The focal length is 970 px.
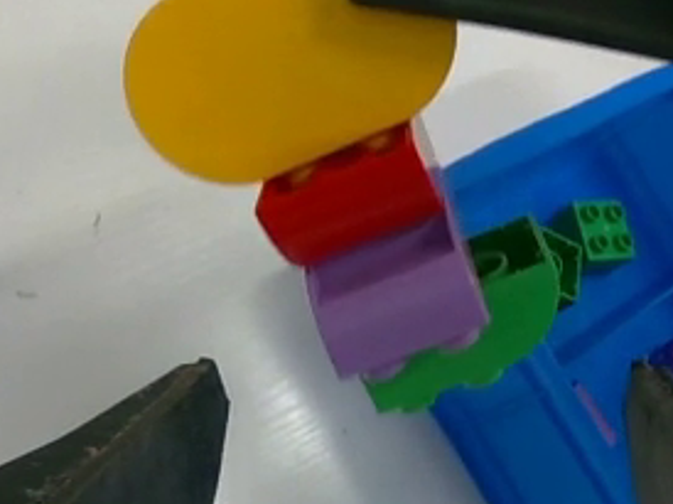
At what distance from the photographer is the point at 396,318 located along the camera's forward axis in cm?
18.5

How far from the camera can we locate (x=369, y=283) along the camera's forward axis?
7.31 inches

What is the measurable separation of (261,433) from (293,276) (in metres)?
0.069

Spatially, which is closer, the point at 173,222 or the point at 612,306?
the point at 173,222

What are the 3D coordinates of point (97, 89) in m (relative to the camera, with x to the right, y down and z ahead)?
(-0.095, -0.065, 0.406)

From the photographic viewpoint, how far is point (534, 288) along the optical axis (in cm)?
20.1

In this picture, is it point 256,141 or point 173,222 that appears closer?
point 256,141

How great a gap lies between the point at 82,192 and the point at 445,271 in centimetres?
23.7

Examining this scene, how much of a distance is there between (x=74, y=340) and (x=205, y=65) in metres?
0.210

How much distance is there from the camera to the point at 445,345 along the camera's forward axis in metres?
0.192

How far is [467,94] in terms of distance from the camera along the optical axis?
0.496 m

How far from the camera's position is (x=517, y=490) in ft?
1.276

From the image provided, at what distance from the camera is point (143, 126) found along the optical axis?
0.181 meters

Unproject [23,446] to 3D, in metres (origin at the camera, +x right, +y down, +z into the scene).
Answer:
(-0.105, 0.066, 0.343)

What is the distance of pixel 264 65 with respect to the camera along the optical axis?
0.579 feet

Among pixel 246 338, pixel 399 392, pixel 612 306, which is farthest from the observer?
pixel 612 306

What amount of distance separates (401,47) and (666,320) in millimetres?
362

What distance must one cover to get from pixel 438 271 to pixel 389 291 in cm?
1.0

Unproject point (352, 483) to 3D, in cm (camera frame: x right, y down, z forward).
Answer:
(0.7, 9.3, 38.8)

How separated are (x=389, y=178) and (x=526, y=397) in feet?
0.668

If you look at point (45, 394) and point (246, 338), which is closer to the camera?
point (45, 394)

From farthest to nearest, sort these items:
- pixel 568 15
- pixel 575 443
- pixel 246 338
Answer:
pixel 246 338 → pixel 575 443 → pixel 568 15

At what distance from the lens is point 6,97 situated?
38.8 centimetres
